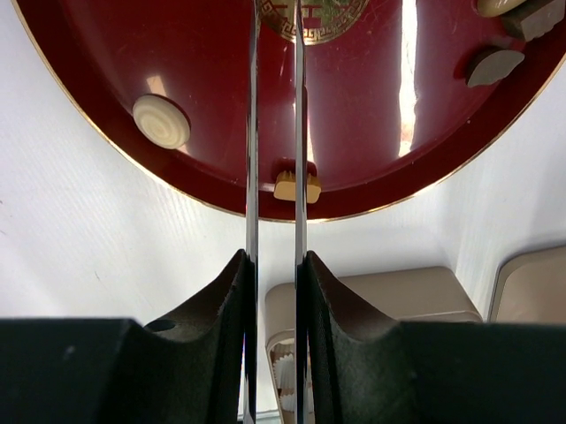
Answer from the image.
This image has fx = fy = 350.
If the camera swivels sideways, in which direction, right or left, is the cream swirl lost before it is ever centred? Answer in JSON.
Answer: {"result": "right"}
If a tracker's offset is estimated x minus true x (rightward positive), and it put the estimate on the cream swirl when the truth was the tan block located at x=285, y=187, is the offset positive or negative? Answer in JSON.
Answer: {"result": "negative"}
